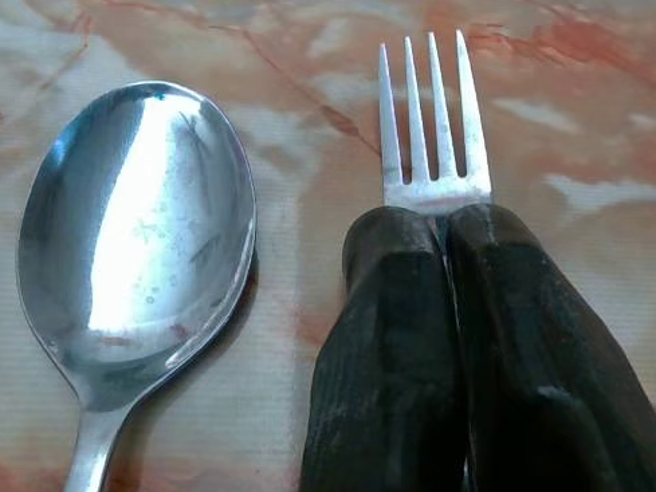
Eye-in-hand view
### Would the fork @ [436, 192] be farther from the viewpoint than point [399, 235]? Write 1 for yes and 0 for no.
1

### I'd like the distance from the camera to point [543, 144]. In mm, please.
117 mm

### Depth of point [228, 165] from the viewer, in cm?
11.6 cm

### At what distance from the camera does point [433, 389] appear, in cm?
6.0 cm

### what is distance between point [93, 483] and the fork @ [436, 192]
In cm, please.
8.5 cm

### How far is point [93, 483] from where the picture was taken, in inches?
3.0 in

